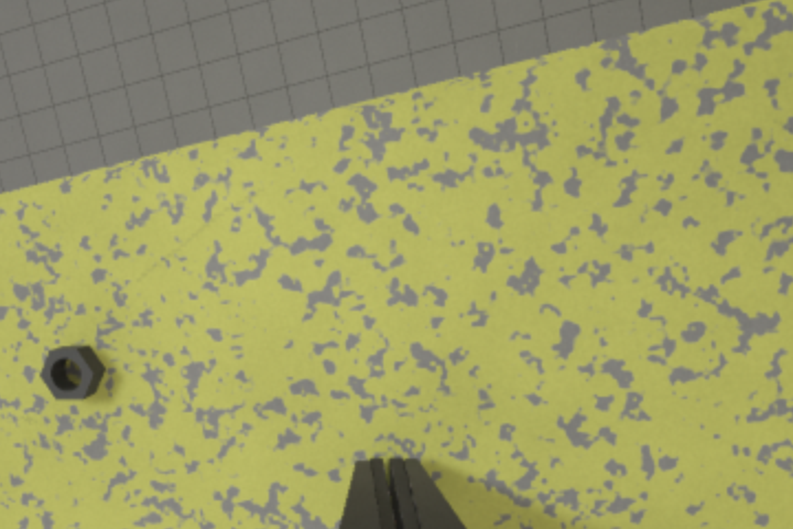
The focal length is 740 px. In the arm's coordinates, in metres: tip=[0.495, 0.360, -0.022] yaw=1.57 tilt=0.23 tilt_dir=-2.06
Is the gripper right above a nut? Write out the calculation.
Nut: at (60, 378)
Spot straight below the gripper: (387, 472)
Gap right in the image ≈ -0.062 m
Gap up in the image ≈ 0.017 m
Image right, in the arm's axes = (cos(yaw), sin(yaw)) = (cos(1.57), sin(1.57)) = (0.001, 1.000)
Image up, in the arm's axes = (-sin(yaw), cos(yaw)) = (-1.000, 0.001)
Move = gap right · image right + gap up · image up = -0.062 · (0.001, 1.000) + 0.017 · (-1.000, 0.001) = (-0.017, -0.062) m
Goal = tip + move = (0.495, 0.360) + (-0.017, -0.062) = (0.478, 0.298) m
Length of the move = √((-0.017)² + (-0.062)²) = 0.064 m
Lined up (within 0.02 m)? 0.064 ≥ 0.02, so no
